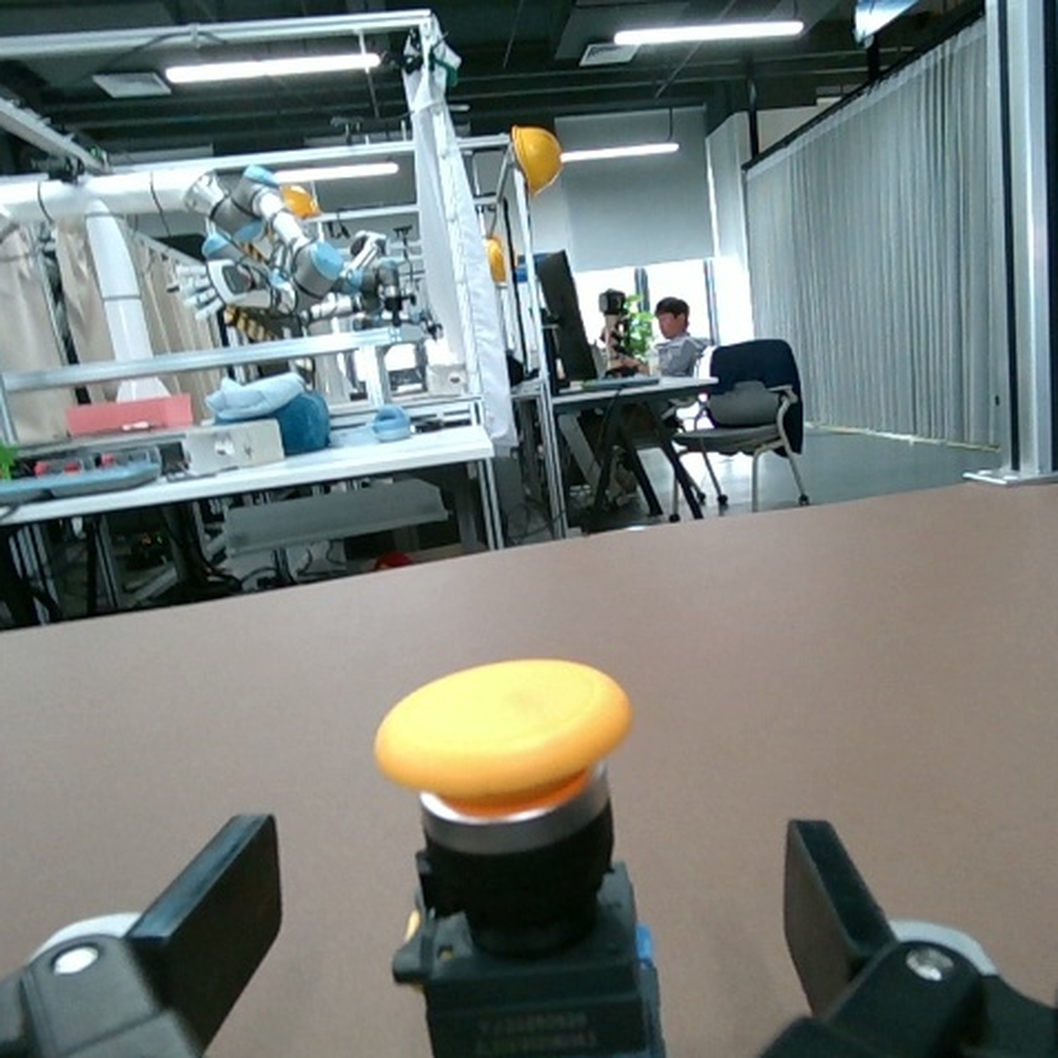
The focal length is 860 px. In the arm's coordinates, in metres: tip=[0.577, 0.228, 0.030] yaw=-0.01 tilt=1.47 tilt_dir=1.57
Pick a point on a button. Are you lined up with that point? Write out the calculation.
Button: pixel (506, 733)
Spot straight below the gripper: (552, 1014)
Gap right in the picture ≈ 0.004 m
Gap up in the picture ≈ -0.042 m, ignoring height (the point only appears above the landing spot because of the viewpoint)
Picture right, in the arm's axes = (cos(yaw), sin(yaw)) = (cos(-0.01), sin(-0.01)) = (1.000, -0.010)
Picture up, in the arm's axes = (-sin(yaw), cos(yaw)) = (0.010, 1.000)
Move = gap right · picture right + gap up · picture up = 0.004 · (1.000, -0.010) + (-0.042) · (0.010, 1.000) = (0.004, -0.042) m
Goal = tip + move = (0.577, 0.228) + (0.004, -0.042) = (0.581, 0.186) m
Length of the move = √(0.004² + (-0.042)²) = 0.042 m
Lined up (within 0.02 m)? 0.042 ≥ 0.02, so no
